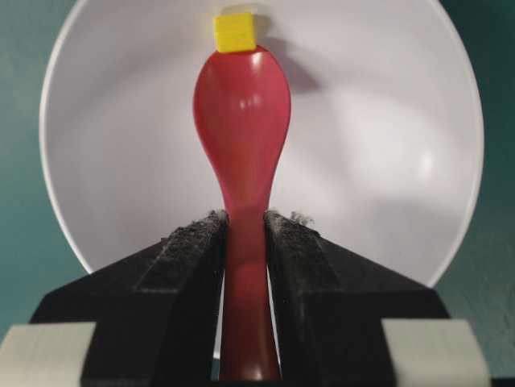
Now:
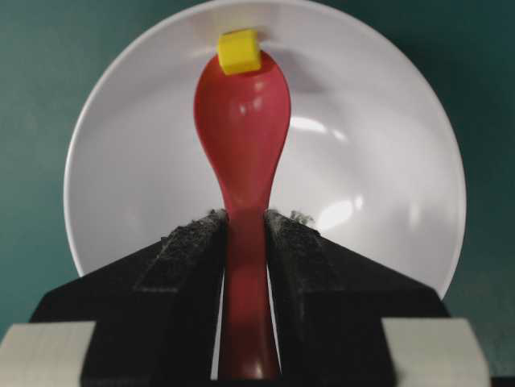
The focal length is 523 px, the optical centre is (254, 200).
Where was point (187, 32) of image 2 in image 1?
out of view
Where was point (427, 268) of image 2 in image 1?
[447, 241]
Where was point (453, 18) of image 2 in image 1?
out of view
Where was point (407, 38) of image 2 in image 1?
out of view
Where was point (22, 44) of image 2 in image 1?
out of view
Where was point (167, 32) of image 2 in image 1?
out of view
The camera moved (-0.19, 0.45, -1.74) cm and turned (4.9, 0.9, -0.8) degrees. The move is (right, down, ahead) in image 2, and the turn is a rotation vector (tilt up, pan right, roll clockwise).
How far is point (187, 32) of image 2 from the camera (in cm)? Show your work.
In image 1: out of view, so can't triangulate
Estimated depth ≈ 19.6 cm
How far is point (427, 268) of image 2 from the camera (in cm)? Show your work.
In image 1: (447, 241)
Lens distortion: small
Without the rotation = (447, 241) rotated by (-4.9, -0.9, 0.8) degrees = (439, 289)
Parallax in y = 289 - 268 = 21 px
Pixels from centre = 289 - 200 = 89 px
Depth = (focal length * move down - pixels from centre * move ahead) / parallax = (523 * 0.45 - 89 * (-1.74)) / 21 = (235.35 - (-154.86)) / 21 = 390.21 / 21 = 18.6 cm
